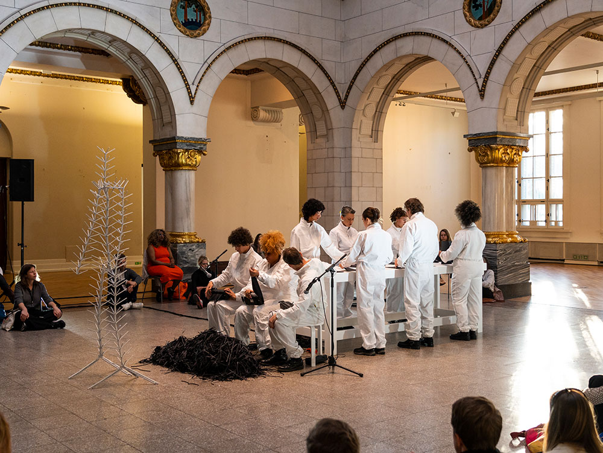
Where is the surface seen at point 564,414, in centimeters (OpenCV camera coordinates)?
(85, 61, 224)

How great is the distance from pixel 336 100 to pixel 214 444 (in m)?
8.32

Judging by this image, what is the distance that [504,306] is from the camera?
30.6 feet

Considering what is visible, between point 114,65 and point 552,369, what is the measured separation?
28.6 ft

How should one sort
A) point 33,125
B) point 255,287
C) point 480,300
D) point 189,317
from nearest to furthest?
point 255,287, point 480,300, point 189,317, point 33,125

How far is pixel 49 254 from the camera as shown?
14.5m

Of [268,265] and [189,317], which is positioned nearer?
[268,265]

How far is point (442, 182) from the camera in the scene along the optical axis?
1738cm

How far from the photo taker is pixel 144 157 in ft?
41.0

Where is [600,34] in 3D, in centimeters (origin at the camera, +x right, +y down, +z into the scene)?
(463, -297, 1073)

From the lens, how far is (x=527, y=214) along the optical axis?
57.8 feet

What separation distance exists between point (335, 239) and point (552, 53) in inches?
159

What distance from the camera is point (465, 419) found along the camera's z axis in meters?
2.17

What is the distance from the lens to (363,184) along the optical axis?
11.7 metres

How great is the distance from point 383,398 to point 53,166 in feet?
37.9

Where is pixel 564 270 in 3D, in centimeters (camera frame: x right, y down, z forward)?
(560, 94, 1477)

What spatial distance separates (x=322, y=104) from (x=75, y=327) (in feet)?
18.5

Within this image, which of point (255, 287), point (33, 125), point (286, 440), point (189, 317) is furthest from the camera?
point (33, 125)

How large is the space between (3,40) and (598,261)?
1333cm

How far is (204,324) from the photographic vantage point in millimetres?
8125

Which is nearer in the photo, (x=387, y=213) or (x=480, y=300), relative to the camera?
(x=480, y=300)

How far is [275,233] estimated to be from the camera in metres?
6.19

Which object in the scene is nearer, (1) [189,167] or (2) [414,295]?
(2) [414,295]
